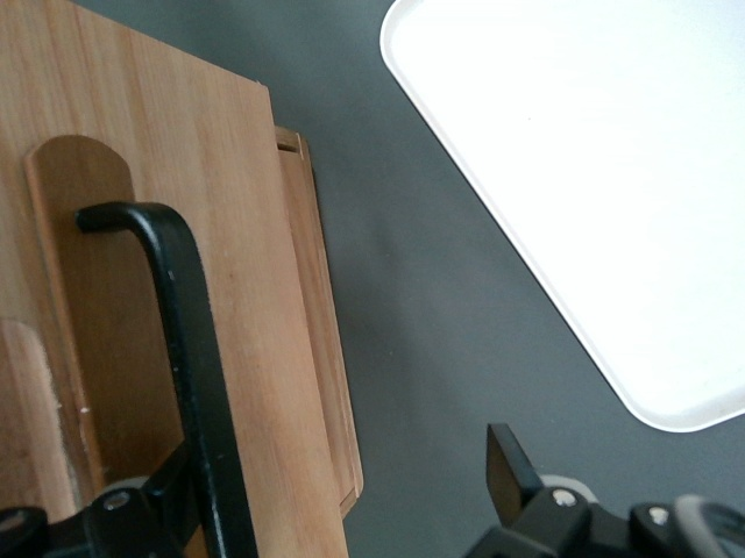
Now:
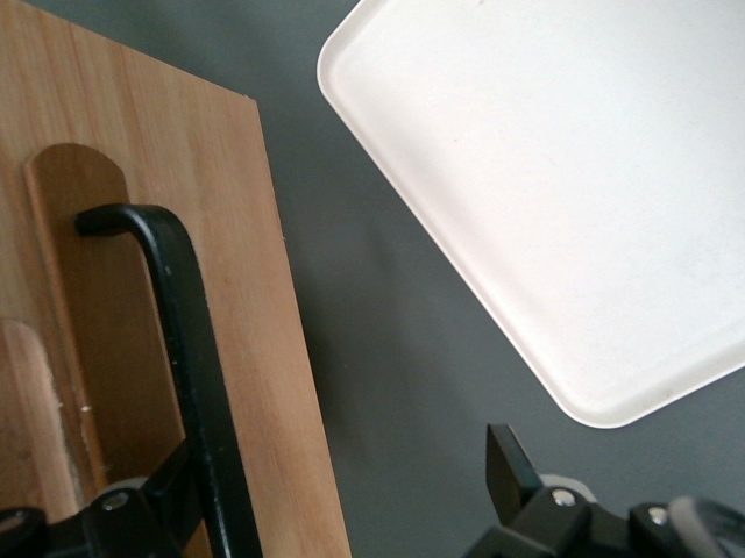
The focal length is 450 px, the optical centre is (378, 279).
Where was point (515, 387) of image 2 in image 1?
[576, 384]
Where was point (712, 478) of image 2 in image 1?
out of view
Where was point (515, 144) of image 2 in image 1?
[598, 124]
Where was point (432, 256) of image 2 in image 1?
[495, 241]
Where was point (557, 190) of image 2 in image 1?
[642, 176]
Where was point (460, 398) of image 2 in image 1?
[515, 392]
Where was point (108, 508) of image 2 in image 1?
on the gripper
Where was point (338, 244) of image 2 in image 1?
[391, 224]
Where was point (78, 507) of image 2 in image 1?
moved
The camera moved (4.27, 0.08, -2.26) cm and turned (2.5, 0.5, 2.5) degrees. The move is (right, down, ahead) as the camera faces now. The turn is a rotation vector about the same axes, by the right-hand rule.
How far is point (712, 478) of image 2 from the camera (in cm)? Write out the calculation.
In image 1: out of view, so can't triangulate
Depth ≈ 31.8 cm
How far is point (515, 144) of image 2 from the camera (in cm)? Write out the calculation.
In image 1: (598, 124)
Lens distortion: small
Corrected for the turn = (598, 124) rotated by (-2.5, -0.5, -2.5) degrees = (584, 137)
Shift in x = 584 - 515 = 69 px
Pixels from centre = 584 - 378 = 206 px
Depth = (focal length · move right - pixels from centre · move ahead) / shift = (450 · 4.27 - 206 · (-2.26)) / 69 = (1921.5 - (-465.56)) / 69 = 2387.06 / 69 = 34.6 cm
